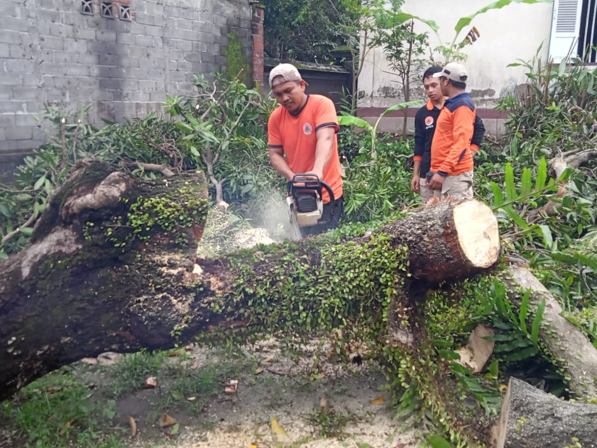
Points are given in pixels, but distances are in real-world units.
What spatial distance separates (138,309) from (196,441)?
0.74m

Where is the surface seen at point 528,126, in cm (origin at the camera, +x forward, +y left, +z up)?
(618, -282, 120)

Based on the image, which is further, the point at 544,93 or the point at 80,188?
the point at 544,93

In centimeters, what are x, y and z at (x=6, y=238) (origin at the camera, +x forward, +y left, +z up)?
(407, 241, -12)

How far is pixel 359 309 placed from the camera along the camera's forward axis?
2438 mm

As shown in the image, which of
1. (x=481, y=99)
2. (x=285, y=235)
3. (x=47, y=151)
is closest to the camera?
(x=285, y=235)

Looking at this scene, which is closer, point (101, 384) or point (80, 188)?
point (80, 188)

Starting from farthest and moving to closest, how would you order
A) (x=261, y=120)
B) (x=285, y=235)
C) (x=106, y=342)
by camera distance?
(x=261, y=120), (x=285, y=235), (x=106, y=342)

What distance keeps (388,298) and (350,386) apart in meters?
0.79

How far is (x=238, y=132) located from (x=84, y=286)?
3.57 m

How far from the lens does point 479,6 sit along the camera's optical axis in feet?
24.2

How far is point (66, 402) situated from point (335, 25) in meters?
7.77

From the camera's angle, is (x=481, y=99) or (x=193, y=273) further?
(x=481, y=99)

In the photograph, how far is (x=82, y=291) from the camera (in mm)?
2279

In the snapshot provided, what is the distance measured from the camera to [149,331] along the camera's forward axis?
2330 mm

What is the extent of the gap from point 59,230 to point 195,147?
2.77 meters

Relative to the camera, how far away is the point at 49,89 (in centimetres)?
526

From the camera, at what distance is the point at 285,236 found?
399 centimetres

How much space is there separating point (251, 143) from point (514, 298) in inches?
135

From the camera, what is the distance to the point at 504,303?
2.67 meters

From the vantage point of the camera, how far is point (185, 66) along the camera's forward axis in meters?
6.56

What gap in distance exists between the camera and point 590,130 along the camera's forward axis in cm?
562

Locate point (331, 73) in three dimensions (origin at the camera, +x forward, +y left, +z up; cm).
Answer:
(860, -56, 259)
